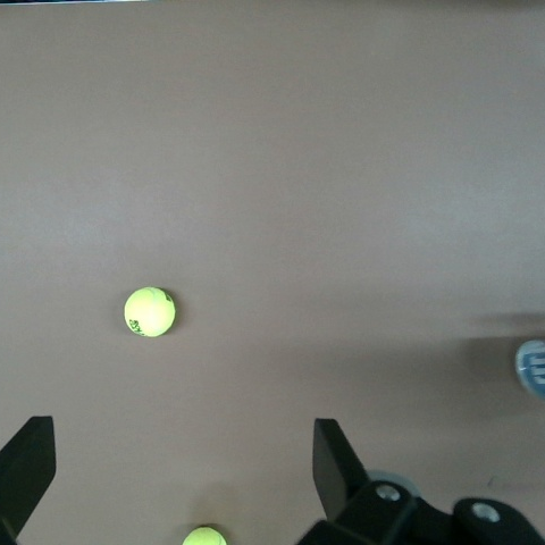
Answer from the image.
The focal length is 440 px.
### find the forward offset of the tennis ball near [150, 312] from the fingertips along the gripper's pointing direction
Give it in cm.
Moving straight along its axis, the tool tip reaches the level of the tennis ball near [150, 312] after 41.8 centimeters.

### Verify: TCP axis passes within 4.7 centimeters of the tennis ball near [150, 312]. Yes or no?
No

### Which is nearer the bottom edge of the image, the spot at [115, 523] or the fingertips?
The spot at [115, 523] is closer to the bottom edge than the fingertips.

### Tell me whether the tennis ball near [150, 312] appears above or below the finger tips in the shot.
The tennis ball near [150, 312] appears above the finger tips in the shot.

